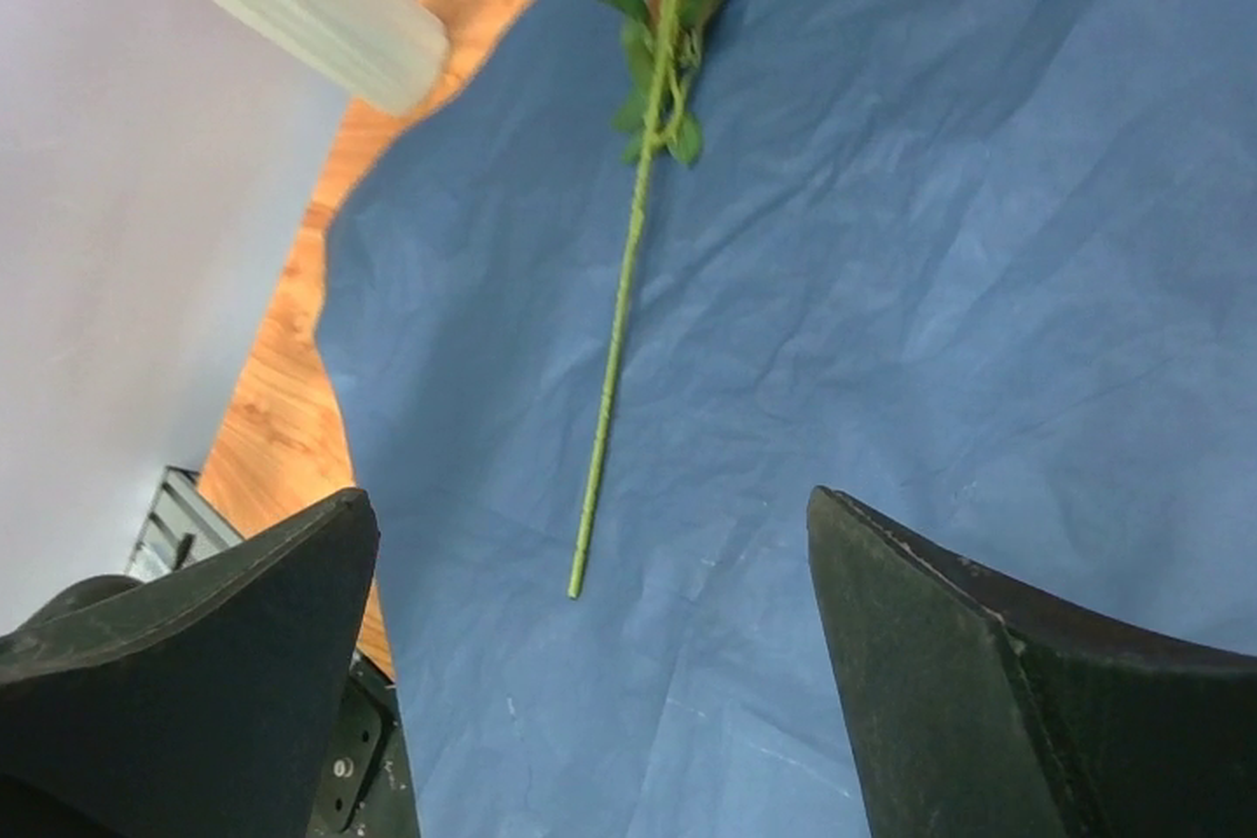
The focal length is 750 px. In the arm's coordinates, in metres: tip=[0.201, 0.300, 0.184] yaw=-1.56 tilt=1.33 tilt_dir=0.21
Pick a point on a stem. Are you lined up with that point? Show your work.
Stem: at (664, 61)
Spot straight below the gripper: (868, 597)
Gap right in the image ≈ -0.057 m
Gap up in the image ≈ 0.270 m
Image right, in the arm's axes = (cos(yaw), sin(yaw)) = (cos(-1.56), sin(-1.56)) = (0.011, -1.000)
Image up, in the arm's axes = (-sin(yaw), cos(yaw)) = (1.000, 0.011)
Move = gap right × image right + gap up × image up = -0.057 × (0.011, -1.000) + 0.270 × (1.000, 0.011) = (0.269, 0.060) m
New position = tip + move = (0.201, 0.300) + (0.269, 0.060) = (0.470, 0.360) m
Length of the move = √(0.269² + 0.060²) = 0.276 m
Lined up (within 0.02 m)? 0.276 ≥ 0.02, so no
